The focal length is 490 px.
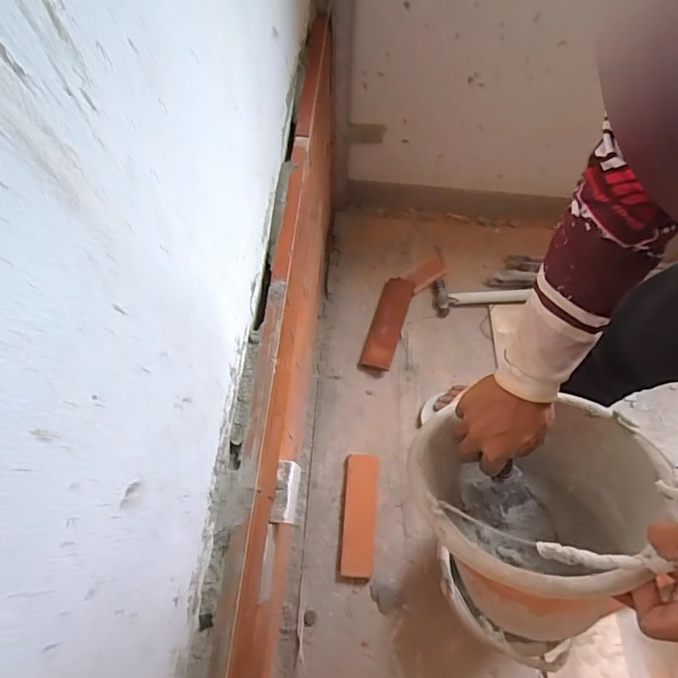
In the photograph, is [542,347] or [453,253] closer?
[542,347]

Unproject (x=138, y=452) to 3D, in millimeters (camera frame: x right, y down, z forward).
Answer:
(-121, 68, 297)

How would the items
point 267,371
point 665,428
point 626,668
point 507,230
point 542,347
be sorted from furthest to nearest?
point 507,230
point 665,428
point 626,668
point 267,371
point 542,347

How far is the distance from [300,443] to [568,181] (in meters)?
0.870

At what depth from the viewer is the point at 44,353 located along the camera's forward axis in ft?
0.633

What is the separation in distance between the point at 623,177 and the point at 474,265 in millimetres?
844

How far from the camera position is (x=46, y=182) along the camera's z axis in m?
0.184

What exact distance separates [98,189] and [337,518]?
0.912 m

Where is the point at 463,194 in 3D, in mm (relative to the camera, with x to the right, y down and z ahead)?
(311, -362, 1233)

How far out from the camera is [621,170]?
0.381 meters

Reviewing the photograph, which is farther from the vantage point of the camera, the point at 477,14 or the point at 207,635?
the point at 477,14

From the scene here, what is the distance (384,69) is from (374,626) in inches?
40.40

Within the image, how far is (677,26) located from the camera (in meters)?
0.887

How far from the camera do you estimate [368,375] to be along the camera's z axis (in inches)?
43.70

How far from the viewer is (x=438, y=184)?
1.219m

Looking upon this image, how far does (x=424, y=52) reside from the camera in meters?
0.829

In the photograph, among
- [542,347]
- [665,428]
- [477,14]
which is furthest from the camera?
[665,428]

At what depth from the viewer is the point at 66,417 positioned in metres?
0.214

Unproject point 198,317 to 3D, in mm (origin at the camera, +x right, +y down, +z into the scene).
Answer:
(-106, -16, 371)

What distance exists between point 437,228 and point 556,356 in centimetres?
82.4

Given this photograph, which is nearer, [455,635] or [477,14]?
[477,14]

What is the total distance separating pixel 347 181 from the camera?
120.8cm

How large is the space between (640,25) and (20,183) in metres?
1.079
